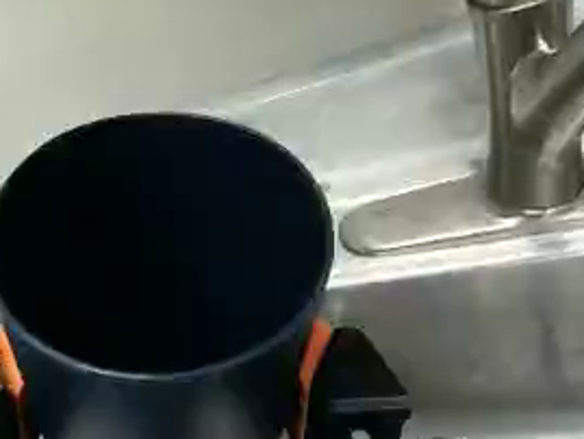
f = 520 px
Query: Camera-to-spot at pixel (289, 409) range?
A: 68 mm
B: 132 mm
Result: B: 132 mm
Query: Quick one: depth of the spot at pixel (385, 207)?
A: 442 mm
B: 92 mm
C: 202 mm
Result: A: 442 mm
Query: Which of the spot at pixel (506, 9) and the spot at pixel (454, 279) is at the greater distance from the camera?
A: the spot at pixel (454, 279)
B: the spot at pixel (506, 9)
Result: A: the spot at pixel (454, 279)
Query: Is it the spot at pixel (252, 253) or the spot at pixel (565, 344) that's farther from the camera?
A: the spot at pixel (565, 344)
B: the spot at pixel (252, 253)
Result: A: the spot at pixel (565, 344)
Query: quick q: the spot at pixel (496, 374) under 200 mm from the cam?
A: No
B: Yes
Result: A: No
